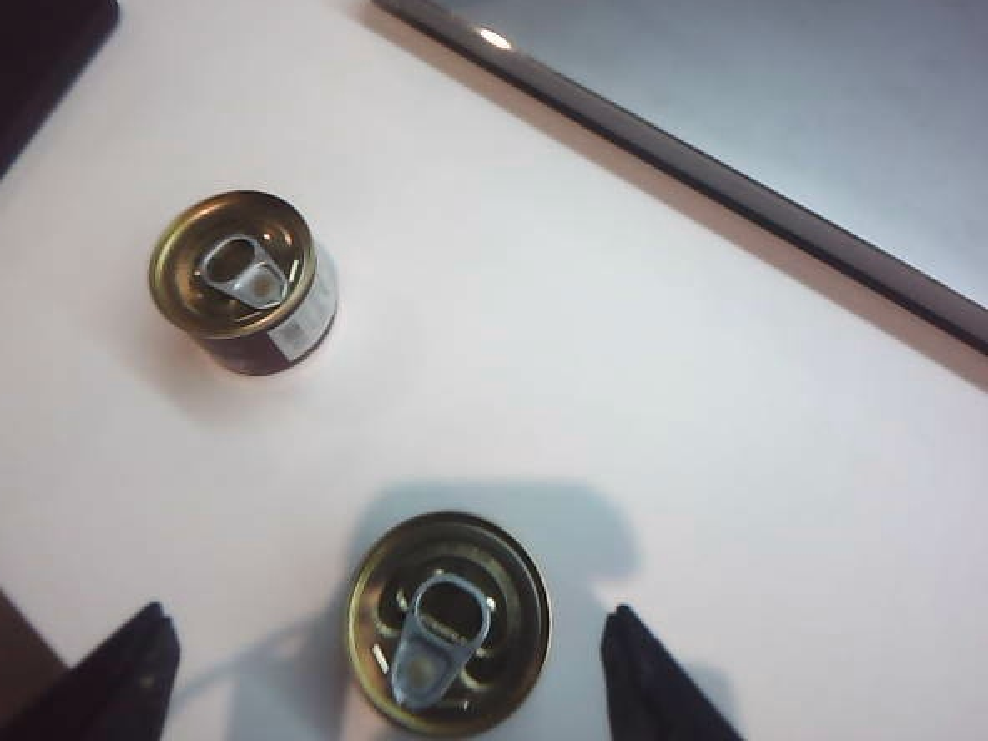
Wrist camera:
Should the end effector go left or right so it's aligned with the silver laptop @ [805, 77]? right
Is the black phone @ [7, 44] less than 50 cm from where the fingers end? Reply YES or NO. YES
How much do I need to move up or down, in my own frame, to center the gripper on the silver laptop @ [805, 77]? up: 1.7 cm
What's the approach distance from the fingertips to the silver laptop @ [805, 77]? ~22.8 cm
